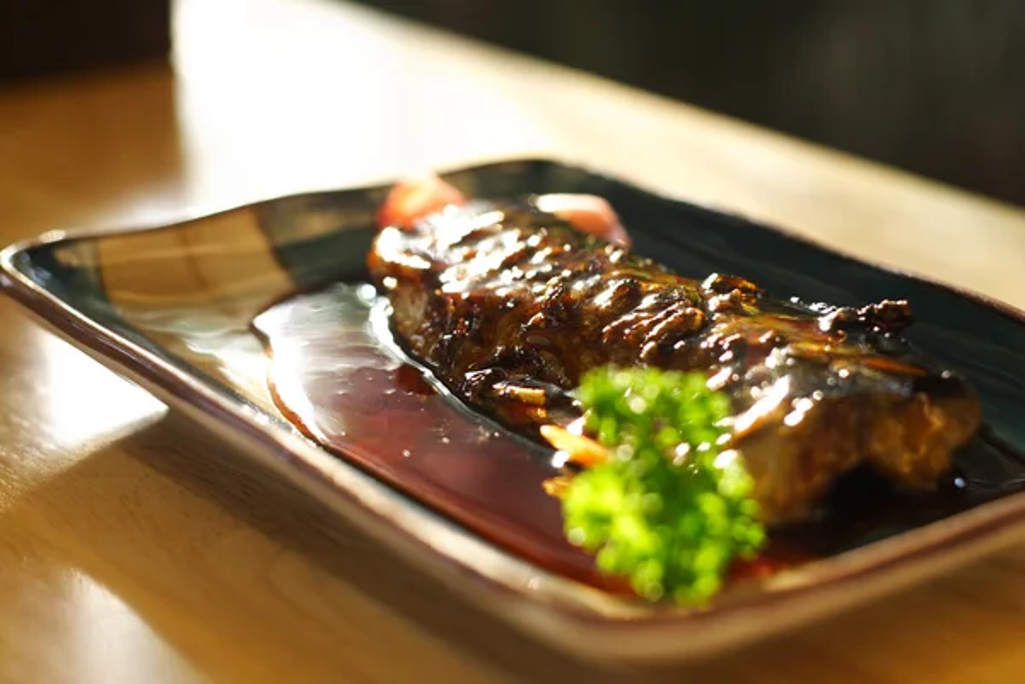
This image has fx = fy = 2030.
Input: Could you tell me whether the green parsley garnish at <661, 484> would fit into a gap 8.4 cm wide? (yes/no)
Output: yes
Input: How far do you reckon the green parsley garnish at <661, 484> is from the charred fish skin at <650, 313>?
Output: approximately 9.8 cm
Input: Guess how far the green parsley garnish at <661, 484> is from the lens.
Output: approximately 40.2 cm
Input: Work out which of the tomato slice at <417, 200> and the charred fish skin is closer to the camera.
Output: the charred fish skin
